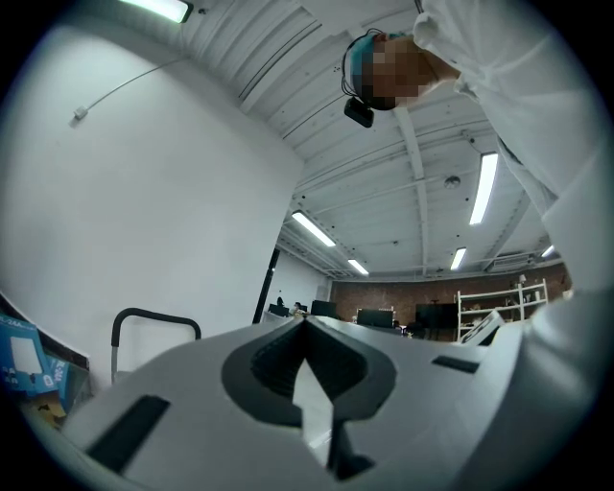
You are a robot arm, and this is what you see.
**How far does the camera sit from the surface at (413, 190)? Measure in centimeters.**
171.1 cm

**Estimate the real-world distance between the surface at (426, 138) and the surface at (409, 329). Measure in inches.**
134.0 in

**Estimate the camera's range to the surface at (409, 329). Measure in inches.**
98.0 in

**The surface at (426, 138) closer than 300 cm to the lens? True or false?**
true

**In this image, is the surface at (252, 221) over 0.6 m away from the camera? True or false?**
true

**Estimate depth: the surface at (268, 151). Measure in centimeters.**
127.6 cm

